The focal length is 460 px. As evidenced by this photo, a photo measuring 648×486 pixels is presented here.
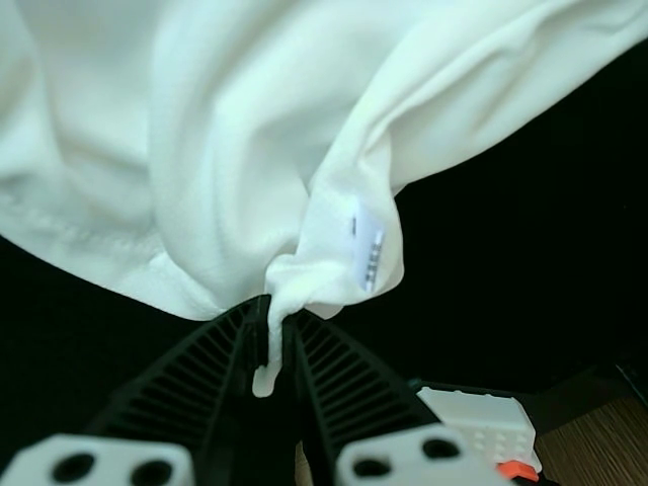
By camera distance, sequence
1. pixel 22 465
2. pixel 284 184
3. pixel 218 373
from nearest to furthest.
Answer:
pixel 22 465
pixel 218 373
pixel 284 184

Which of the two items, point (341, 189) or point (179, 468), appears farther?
point (341, 189)

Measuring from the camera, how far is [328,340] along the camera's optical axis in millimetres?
131

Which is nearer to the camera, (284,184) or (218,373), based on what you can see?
(218,373)

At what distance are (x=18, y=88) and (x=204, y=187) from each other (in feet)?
0.199

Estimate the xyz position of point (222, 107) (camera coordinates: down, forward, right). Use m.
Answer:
(-0.040, 0.144, -0.028)

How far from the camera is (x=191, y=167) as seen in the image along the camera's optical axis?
15.4 centimetres

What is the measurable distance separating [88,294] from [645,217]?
0.191m

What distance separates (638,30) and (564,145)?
1.75 inches

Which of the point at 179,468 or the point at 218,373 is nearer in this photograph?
the point at 179,468

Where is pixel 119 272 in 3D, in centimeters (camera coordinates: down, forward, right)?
(1.4, 17.5, -7.3)

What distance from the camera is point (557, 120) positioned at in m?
0.135

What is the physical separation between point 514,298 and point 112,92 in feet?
0.512

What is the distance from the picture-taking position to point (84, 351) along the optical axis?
17.3 centimetres

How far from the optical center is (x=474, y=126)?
0.154m

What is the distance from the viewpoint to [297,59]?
0.138 m

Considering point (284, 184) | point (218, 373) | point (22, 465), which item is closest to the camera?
point (22, 465)

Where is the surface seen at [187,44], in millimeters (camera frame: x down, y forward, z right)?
(-55, 132, -36)

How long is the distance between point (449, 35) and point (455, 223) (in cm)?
5.8

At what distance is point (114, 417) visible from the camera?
0.097 metres

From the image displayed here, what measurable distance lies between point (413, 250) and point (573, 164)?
5.6 cm

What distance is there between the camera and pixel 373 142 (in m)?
0.148

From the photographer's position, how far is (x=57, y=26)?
129 millimetres
